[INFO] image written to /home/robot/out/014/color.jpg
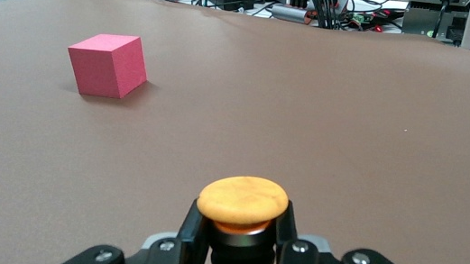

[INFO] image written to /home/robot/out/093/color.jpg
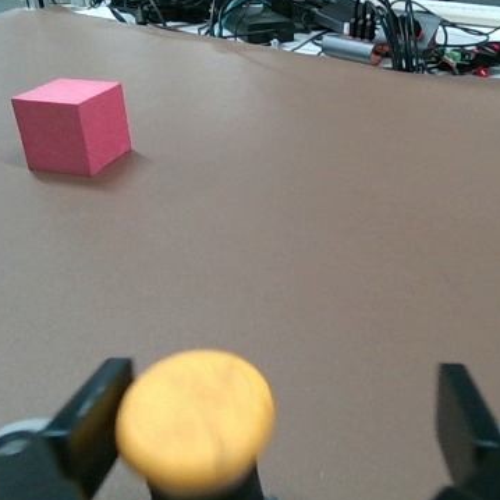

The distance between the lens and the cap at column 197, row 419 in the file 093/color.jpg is 12.0 cm.
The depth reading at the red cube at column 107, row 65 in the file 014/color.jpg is 39.2 cm.
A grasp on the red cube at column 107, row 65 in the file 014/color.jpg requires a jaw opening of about 8.0 cm.
